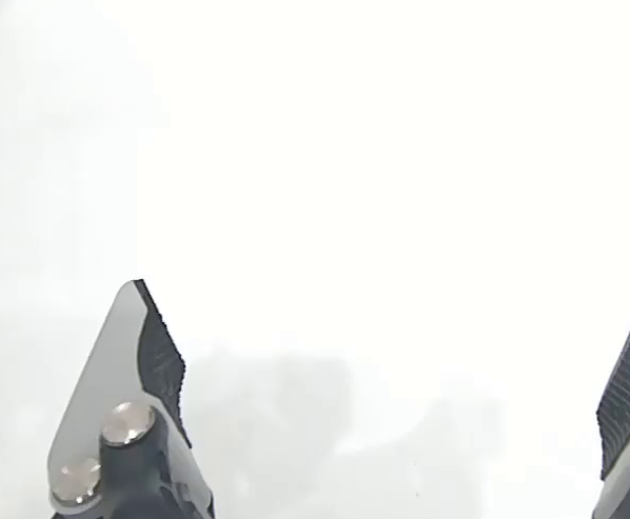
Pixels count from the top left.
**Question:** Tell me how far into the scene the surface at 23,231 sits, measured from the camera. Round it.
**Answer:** 27 cm

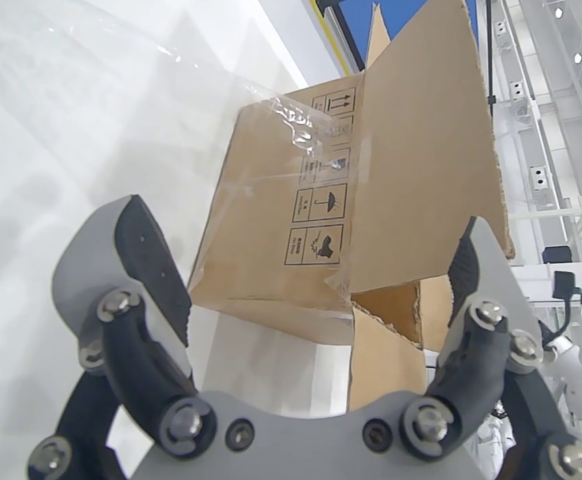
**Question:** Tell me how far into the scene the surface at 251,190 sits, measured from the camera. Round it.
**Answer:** 32 cm

